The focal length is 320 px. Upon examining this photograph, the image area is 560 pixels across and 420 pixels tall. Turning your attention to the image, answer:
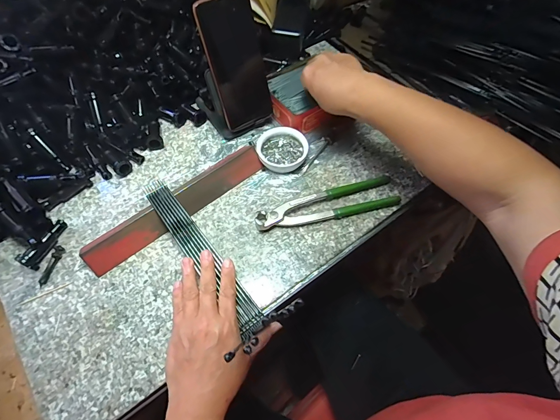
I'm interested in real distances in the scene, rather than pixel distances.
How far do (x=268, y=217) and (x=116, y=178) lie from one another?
0.233 metres

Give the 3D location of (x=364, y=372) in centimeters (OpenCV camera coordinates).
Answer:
(13.2, 25.4, 50.4)

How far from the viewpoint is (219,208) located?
44.8 cm

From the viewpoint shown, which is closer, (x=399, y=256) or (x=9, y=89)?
(x=9, y=89)

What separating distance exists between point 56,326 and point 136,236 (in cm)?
13.1

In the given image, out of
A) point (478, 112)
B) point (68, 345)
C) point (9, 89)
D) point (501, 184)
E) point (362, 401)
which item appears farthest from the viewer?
point (478, 112)

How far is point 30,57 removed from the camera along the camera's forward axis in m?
0.452

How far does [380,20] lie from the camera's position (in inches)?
26.47

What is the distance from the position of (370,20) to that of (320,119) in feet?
1.203

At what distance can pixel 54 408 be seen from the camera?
327mm

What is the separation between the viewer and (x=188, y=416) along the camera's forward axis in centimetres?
29.5

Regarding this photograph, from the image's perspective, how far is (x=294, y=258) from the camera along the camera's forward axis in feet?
1.351

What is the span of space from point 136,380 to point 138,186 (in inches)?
9.98

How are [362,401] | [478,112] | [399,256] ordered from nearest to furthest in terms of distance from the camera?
[362,401]
[478,112]
[399,256]

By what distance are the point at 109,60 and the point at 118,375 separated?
451 mm

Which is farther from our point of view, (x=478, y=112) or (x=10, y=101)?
(x=478, y=112)

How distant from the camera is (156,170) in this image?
48.1cm

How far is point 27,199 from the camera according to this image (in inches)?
15.92

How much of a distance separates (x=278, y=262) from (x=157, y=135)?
10.56 inches

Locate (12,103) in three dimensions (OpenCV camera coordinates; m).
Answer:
(-0.367, -0.146, 0.442)

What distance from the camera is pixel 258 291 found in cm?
39.0

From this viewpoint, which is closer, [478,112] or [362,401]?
[362,401]

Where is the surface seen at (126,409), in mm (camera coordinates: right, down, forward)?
(-156, 202, 326)
